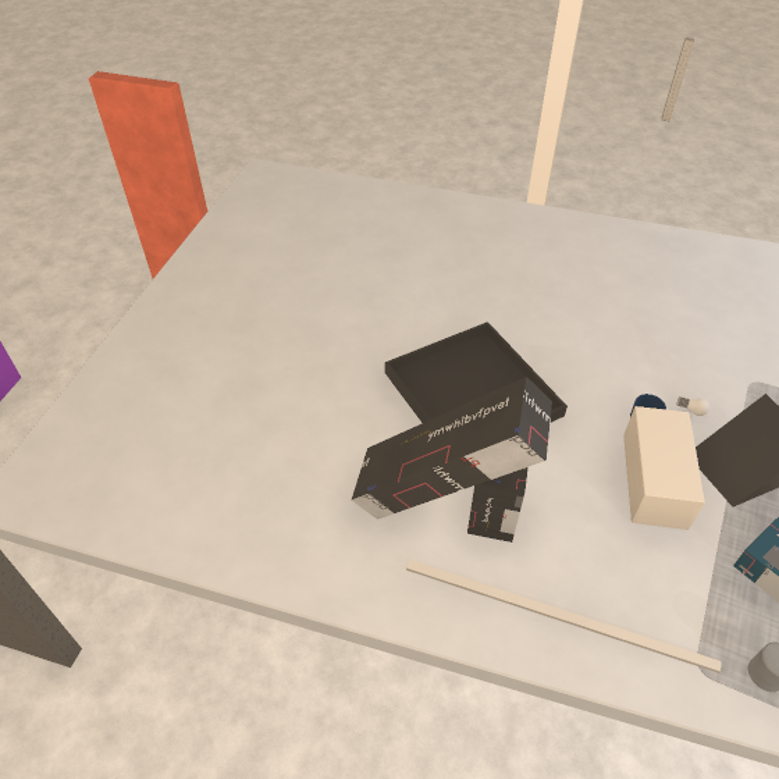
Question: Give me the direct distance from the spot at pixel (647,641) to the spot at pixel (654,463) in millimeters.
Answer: 176

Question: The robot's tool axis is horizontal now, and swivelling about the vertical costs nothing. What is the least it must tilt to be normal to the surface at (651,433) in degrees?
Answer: 90

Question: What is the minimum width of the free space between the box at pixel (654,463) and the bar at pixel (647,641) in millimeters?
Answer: 121

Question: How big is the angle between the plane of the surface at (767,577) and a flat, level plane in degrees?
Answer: 89

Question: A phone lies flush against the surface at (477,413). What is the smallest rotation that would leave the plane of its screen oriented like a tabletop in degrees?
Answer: 45

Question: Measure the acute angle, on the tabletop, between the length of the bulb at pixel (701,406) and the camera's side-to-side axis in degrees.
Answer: 23

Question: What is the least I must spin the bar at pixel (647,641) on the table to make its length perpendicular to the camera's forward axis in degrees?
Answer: 20

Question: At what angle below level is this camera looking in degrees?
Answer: 48

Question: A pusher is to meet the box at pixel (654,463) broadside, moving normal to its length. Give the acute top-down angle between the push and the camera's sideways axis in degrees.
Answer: 9

